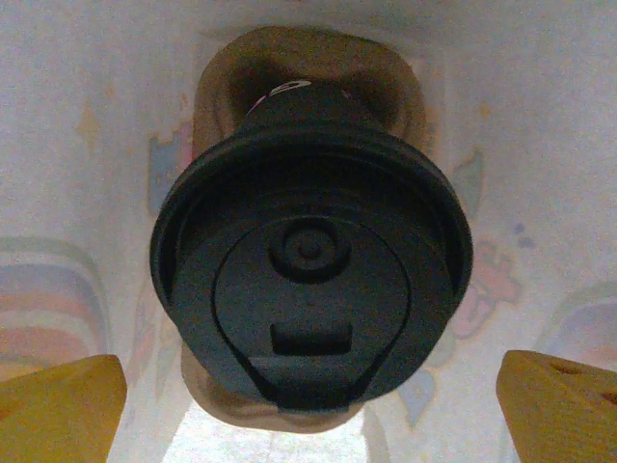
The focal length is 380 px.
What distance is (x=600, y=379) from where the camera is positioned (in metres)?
0.073

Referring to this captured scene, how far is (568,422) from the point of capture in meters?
0.071

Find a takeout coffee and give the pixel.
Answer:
(310, 290)

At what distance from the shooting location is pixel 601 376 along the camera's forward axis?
2.93 inches

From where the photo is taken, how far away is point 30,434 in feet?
0.211

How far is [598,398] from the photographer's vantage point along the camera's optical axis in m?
0.068

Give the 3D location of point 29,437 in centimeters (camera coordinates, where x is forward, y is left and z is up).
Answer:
(6.4, 4.7, -3.5)

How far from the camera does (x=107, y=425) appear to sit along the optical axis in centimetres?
8.9

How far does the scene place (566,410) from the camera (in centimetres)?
7.1

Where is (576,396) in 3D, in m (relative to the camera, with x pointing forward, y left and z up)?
(0.069, -0.050, -0.030)

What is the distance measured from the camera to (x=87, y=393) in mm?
80
